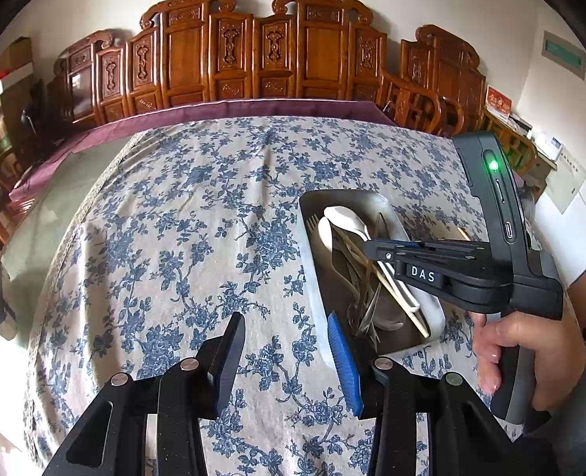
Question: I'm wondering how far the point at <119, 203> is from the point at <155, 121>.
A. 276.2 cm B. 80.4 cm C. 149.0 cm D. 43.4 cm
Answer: B. 80.4 cm

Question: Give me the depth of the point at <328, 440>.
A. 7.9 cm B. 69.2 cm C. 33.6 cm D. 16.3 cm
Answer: D. 16.3 cm

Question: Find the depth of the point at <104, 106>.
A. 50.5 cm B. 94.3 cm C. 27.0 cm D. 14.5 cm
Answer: B. 94.3 cm

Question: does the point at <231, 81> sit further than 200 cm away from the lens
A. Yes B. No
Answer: B. No

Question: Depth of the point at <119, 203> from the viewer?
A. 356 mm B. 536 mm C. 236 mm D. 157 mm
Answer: A. 356 mm

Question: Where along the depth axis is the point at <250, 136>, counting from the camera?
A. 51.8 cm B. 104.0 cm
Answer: A. 51.8 cm

